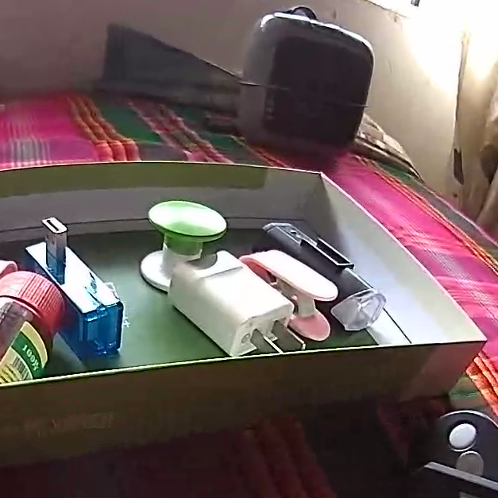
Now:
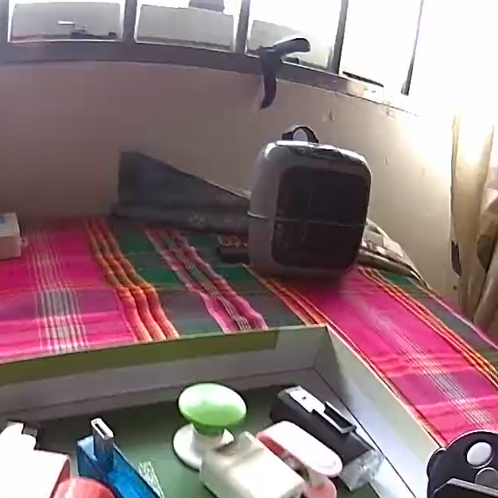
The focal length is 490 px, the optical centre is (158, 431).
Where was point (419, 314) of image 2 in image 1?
[418, 203]
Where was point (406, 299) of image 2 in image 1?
[404, 189]
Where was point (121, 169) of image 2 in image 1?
[108, 46]
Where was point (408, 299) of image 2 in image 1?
[407, 190]
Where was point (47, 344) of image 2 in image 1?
hidden
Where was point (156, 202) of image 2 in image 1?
[143, 77]
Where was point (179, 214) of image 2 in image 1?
[166, 90]
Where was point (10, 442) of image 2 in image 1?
out of view
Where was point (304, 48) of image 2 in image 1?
out of view
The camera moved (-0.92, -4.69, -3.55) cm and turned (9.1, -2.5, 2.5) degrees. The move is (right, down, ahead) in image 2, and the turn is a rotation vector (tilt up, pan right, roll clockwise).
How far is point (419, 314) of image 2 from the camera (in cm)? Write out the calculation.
Same point in image 1: (418, 203)
Lens distortion: too large to triangulate
Estimated depth ≈ 43.4 cm
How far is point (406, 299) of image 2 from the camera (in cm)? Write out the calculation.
Same point in image 1: (404, 189)
Lens distortion: too large to triangulate
Estimated depth ≈ 45.9 cm
